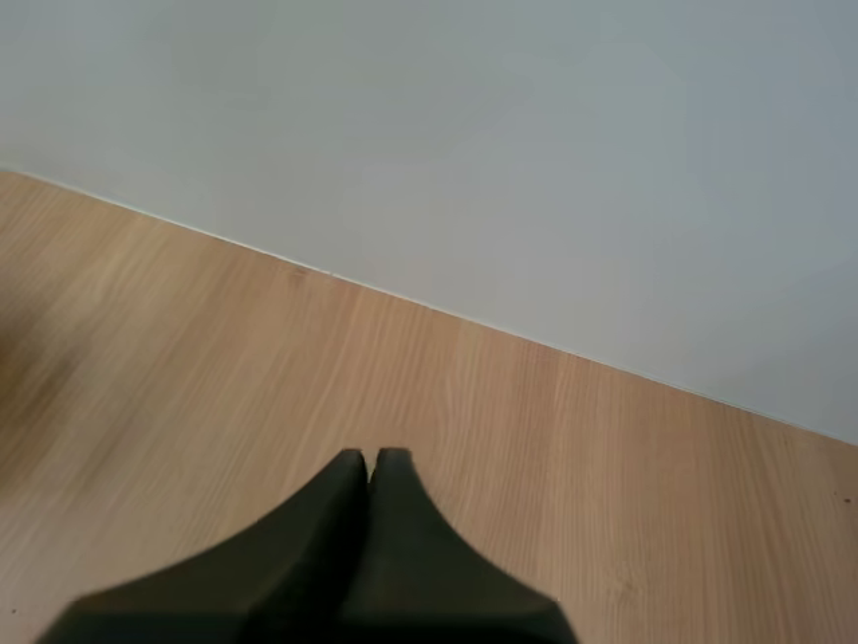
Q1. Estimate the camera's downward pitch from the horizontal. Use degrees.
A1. 53

